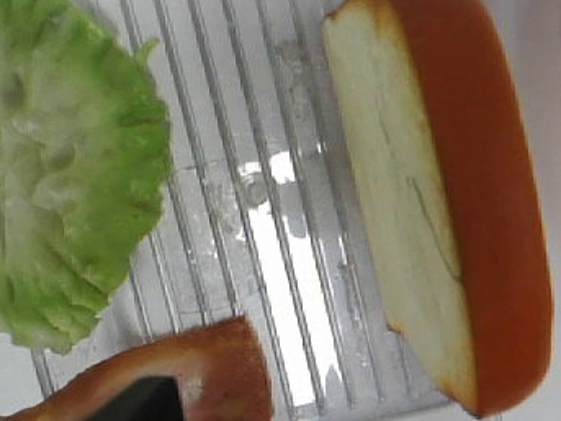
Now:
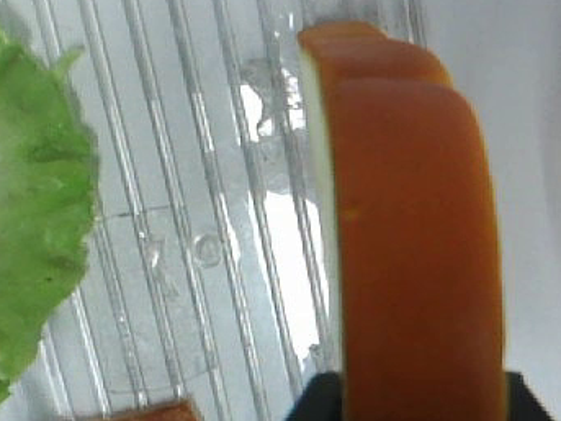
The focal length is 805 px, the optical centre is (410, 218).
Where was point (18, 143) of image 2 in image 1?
[111, 111]
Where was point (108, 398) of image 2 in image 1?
[180, 318]
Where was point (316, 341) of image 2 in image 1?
[344, 261]
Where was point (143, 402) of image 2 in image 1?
[207, 320]
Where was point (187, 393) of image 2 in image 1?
[242, 310]
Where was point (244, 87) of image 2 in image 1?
[279, 62]
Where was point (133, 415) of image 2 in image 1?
[200, 329]
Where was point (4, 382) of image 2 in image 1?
[103, 293]
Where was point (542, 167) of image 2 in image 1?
hidden
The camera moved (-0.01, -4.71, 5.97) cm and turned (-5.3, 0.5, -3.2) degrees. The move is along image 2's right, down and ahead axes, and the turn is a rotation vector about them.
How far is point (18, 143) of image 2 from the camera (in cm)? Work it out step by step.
In image 1: (111, 111)
Lens distortion: small
With the camera's turn undone = (111, 111) rotated by (5.3, -0.5, 3.2) degrees = (106, 16)
Parallax in y = 16 - 143 = -127 px
Pixels from centre = 16 - 218 = -202 px
Depth = (focal length · move down - pixels from centre · move ahead) / parallax = (805 · (-4.71) - (-202) · 5.97) / (-127) = (-3791.55 - (-1205.94)) / (-127) = -2585.61 / (-127) = 20.4 cm
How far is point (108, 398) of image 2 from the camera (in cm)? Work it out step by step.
In image 1: (180, 318)
Lens distortion: small
With the camera's turn undone = (180, 318) rotated by (5.3, -0.5, 3.2) degrees = (171, 230)
Parallax in y = 230 - 398 = -168 px
Pixels from centre = 230 - 218 = 12 px
Depth = (focal length · move down - pixels from centre · move ahead) / parallax = (805 · (-4.71) - 12 · 5.97) / (-168) = (-3791.55 - 71.64) / (-168) = -3863.19 / (-168) = 23.0 cm
